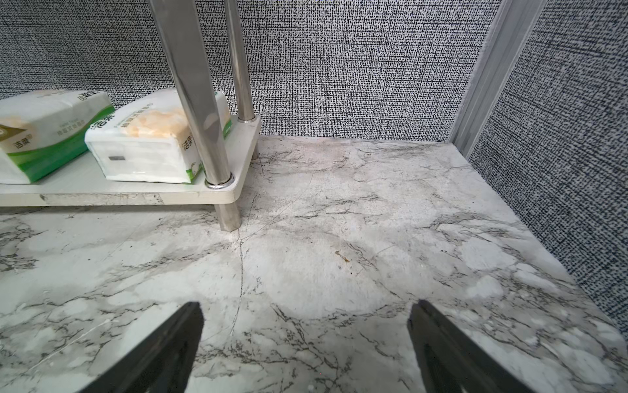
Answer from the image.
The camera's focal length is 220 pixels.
camera depth of the bare marble table at (340, 221): 28.1 centimetres.
the spot at pixel (151, 89) z distance from camera: 47.5 centimetres.
far object the spot at pixel (44, 291) vs the spot at pixel (496, 102): The spot at pixel (496, 102).
